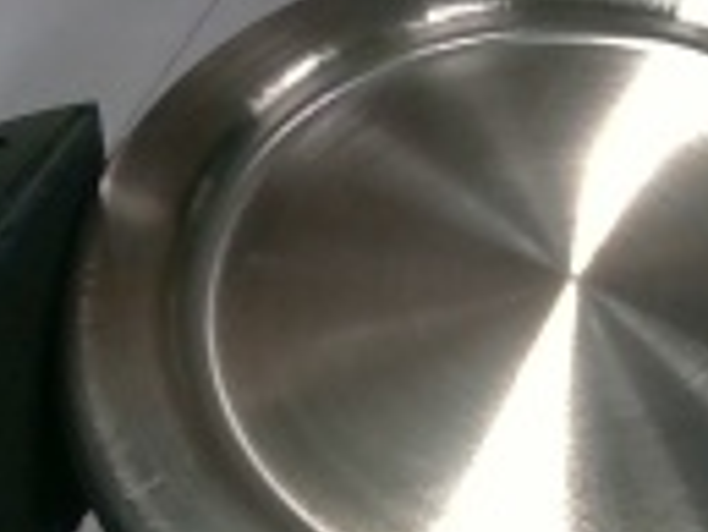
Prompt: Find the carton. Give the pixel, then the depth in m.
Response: This image doesn't seem to have a carton in it.

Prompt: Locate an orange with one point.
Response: There isn't an orange in this view.

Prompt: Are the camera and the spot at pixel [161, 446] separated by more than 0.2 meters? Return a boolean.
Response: False

